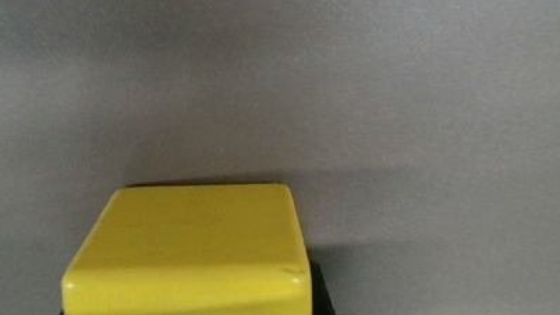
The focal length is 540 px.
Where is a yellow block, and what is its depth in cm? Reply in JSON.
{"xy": [188, 278], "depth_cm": 10.5}
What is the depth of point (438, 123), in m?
0.14
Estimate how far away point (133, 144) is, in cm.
14.6
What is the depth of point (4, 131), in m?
0.15
